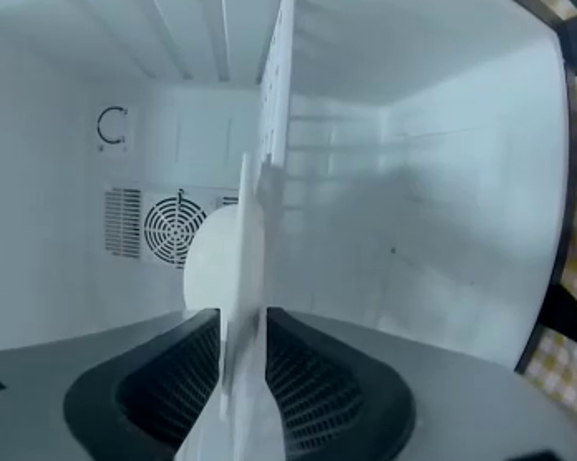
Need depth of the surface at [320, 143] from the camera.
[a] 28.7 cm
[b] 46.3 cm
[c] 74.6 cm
[a] 28.7 cm
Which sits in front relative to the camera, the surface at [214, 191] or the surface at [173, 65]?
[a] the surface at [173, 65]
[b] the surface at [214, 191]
[a] the surface at [173, 65]
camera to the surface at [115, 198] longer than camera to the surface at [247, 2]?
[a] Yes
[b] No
[a] Yes
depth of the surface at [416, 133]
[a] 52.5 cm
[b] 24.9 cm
[b] 24.9 cm
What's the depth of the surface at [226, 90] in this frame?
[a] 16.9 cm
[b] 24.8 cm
[b] 24.8 cm
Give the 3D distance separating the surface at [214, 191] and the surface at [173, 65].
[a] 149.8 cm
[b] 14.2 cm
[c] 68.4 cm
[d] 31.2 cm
[b] 14.2 cm
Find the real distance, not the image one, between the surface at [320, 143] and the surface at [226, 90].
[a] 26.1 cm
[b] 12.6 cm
[b] 12.6 cm
